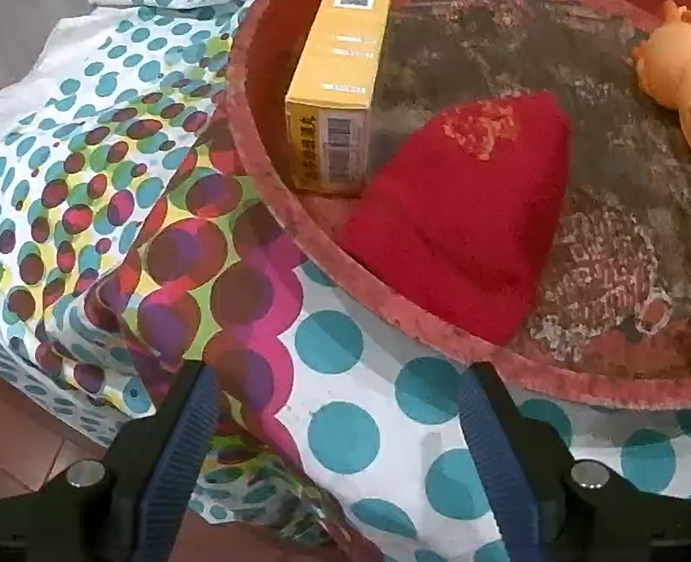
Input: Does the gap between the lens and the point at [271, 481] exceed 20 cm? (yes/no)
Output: Yes.
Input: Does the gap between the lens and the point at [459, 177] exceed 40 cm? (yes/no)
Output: No.
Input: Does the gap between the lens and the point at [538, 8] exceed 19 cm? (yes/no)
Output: Yes.
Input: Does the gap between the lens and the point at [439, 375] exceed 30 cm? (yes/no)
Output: No.
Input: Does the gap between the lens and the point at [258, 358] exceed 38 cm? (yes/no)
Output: No.
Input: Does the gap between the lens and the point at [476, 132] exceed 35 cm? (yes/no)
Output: No.
